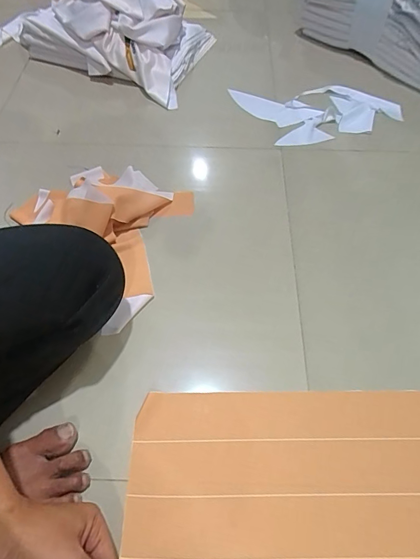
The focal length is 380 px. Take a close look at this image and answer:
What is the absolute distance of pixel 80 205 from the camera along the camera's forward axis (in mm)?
613

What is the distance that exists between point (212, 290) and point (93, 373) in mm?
225

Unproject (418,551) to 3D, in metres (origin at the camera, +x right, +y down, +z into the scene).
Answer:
(0.224, 0.292, 0.406)

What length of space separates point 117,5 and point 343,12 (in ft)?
1.723

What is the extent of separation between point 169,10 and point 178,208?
486 mm

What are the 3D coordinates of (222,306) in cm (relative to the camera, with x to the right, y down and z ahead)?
(2.0, 4.4, 60.9)

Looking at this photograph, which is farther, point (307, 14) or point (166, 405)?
point (307, 14)

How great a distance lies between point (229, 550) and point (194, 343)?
0.260 metres

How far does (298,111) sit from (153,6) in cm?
39.4

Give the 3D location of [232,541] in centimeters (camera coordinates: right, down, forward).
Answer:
(2.5, 28.3, 40.9)

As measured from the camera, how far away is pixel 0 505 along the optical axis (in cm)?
32.0

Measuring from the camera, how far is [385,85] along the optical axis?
3.147ft

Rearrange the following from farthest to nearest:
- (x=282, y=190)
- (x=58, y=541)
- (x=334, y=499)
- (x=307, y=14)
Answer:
(x=307, y=14)
(x=282, y=190)
(x=334, y=499)
(x=58, y=541)

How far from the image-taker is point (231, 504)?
43.1cm

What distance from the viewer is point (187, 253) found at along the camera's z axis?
659 millimetres

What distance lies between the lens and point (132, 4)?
796mm

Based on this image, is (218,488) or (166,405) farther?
(166,405)

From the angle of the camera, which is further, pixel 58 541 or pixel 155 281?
pixel 155 281

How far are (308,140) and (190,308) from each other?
0.445 m

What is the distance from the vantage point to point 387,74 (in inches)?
37.16

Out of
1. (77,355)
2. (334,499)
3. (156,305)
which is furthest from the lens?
(156,305)

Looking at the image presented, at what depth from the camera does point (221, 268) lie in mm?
647

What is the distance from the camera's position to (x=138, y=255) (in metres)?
0.625
